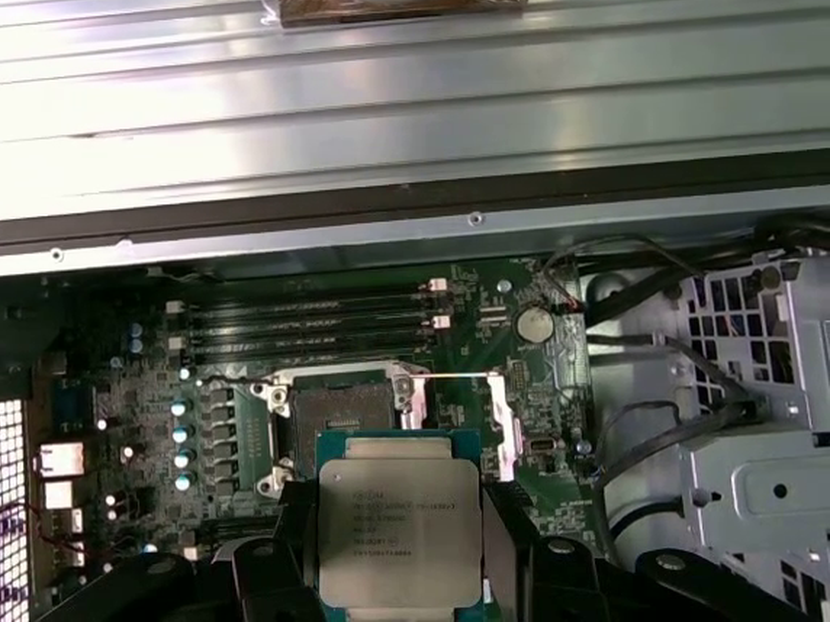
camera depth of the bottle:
bottle not found
